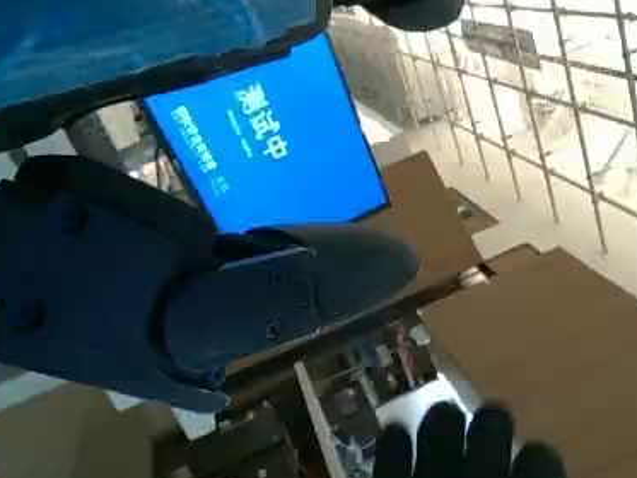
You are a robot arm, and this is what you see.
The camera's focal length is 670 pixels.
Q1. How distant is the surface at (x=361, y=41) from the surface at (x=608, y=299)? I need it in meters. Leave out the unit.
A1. 3.58

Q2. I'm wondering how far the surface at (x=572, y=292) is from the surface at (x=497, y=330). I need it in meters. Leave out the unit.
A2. 0.45

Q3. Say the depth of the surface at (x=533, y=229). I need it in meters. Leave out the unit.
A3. 4.72

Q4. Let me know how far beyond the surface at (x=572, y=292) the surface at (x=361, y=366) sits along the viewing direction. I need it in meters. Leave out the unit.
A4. 0.55

